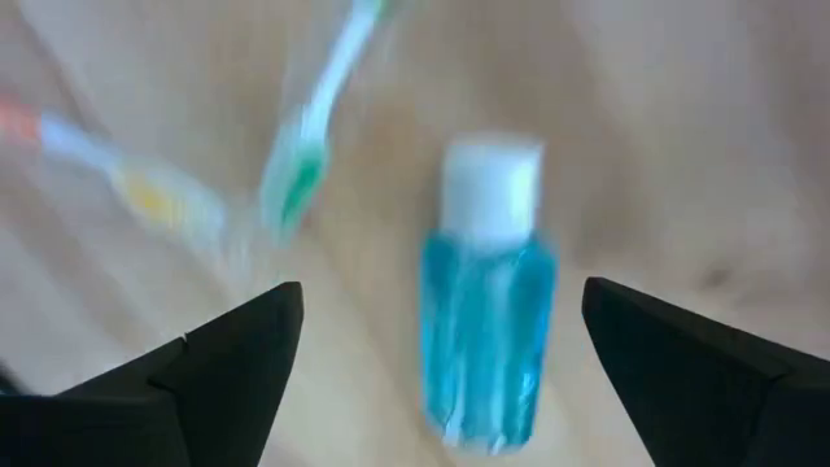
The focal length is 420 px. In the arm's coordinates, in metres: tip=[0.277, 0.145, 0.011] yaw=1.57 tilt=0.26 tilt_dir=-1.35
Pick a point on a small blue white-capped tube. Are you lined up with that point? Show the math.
Small blue white-capped tube: at (483, 311)
Spot straight below the gripper: (457, 287)
Error right in the image ≈ 0.008 m
Error up in the image ≈ -0.006 m
Image right, in the arm's axes = (cos(yaw), sin(yaw)) = (cos(1.57), sin(1.57)) = (0.001, 1.000)
Image up, in the arm's axes = (-sin(yaw), cos(yaw)) = (-1.000, 0.001)
Move = error right × image right + error up × image up = 0.008 × (0.001, 1.000) + (-0.006) × (-1.000, 0.001) = (0.006, 0.008) m
Target = tip + move = (0.277, 0.145) + (0.006, 0.008) = (0.283, 0.153) m
Length of the move = √(0.006² + 0.008²) = 0.010 m
Lined up (within 0.02 m)? 0.010 < 0.02, so yes
